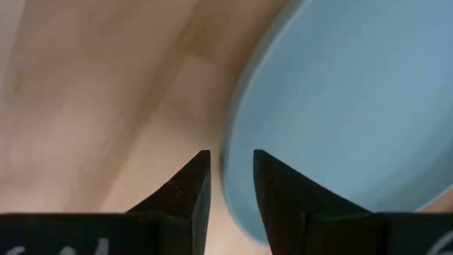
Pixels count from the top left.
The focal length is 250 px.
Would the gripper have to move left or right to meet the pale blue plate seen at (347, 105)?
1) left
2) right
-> 2
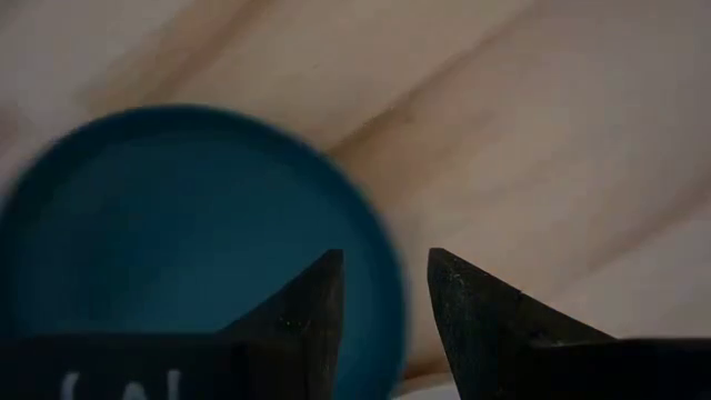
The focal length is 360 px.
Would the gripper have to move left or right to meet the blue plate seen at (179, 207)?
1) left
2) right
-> 1
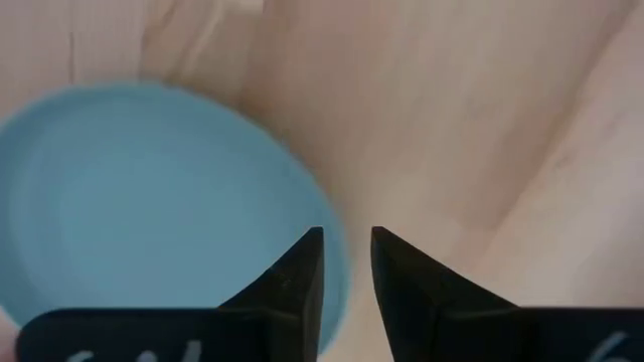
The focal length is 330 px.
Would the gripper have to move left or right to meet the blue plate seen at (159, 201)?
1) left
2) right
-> 1
